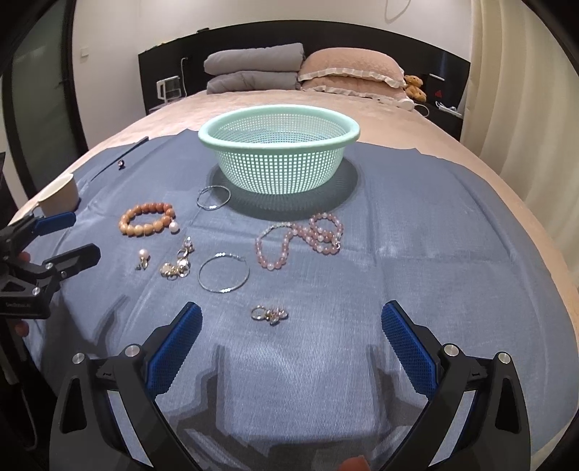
How far from the camera would you say the basket @ <278, 163> is? No need to be exact.
20cm
What's the straight distance from pixel <184, 117> over to the basket @ <278, 163>? No need to be exact.
65cm
Would you say pixel <414, 98> sits under 60cm away from the camera?
Nope
distance camera pixel <187, 142>
No need to be exact.
39cm
